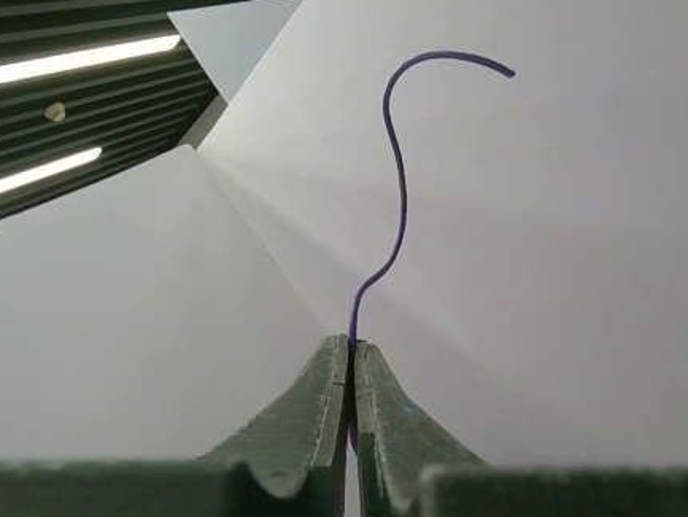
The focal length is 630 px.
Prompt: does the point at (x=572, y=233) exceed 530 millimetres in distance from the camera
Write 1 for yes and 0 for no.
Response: 1

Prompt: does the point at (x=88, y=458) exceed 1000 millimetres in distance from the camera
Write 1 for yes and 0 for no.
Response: 0

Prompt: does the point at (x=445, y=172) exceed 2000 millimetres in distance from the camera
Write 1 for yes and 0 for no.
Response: 0

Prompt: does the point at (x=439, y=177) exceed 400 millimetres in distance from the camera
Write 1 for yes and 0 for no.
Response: 1

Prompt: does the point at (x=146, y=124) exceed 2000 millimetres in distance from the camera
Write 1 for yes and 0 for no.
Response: 1

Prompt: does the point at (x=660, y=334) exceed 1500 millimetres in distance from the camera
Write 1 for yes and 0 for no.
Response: 0

